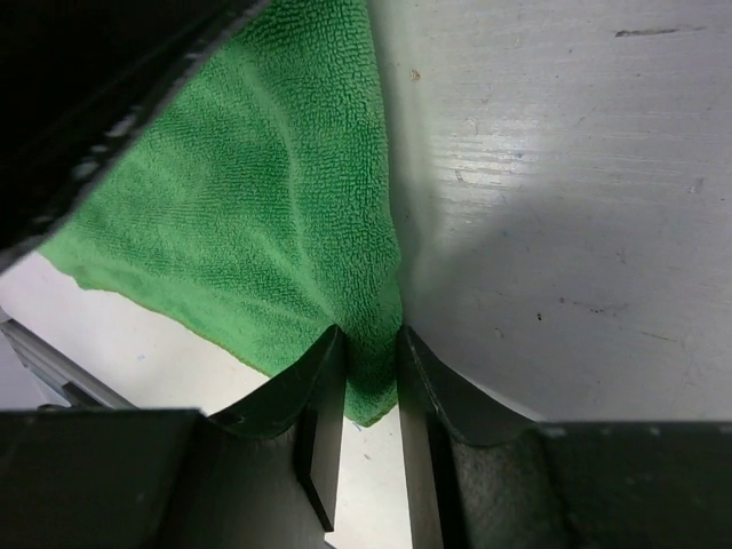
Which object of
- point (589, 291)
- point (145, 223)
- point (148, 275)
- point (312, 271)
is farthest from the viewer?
point (148, 275)

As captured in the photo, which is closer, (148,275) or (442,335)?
(442,335)

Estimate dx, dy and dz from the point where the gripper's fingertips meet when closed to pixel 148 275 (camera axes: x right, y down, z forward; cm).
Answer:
(-10.2, -2.1, 5.3)

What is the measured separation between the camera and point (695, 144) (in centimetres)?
8.2

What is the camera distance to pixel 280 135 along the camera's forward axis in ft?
0.40

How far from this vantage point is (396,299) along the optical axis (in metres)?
0.14

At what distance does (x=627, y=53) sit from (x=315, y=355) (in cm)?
9.1

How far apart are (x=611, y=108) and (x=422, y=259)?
62 millimetres

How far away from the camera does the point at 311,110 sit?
11.0 cm

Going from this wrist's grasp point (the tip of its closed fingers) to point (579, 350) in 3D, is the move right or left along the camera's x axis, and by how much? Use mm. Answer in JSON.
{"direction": "right", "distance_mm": 54}

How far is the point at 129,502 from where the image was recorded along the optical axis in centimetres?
3.0

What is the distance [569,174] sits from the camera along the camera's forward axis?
98 millimetres

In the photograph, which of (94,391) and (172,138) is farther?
(94,391)

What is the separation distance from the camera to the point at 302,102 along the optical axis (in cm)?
11.0

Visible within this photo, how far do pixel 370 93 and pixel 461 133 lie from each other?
0.02m

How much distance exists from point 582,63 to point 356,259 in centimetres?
6.8

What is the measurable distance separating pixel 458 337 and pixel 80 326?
38.5 cm

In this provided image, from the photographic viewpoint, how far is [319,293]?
13.2 centimetres

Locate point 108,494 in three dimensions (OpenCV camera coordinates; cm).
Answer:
(-1.8, 1.5, 3.0)

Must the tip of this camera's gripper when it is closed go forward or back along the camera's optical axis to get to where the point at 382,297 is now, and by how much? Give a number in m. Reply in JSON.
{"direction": "back", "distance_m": 0.021}

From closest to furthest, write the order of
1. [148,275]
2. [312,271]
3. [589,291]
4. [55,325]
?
[589,291]
[312,271]
[148,275]
[55,325]

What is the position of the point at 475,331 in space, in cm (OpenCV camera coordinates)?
(3.0, 1.5, 13.3)

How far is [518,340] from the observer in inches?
4.94

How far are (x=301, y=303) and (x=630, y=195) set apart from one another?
0.10 meters

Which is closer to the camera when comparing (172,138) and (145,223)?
(172,138)

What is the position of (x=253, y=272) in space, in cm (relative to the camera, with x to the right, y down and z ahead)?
(-4.2, -0.3, 15.5)

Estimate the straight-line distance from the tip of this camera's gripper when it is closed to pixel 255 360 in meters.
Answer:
0.06
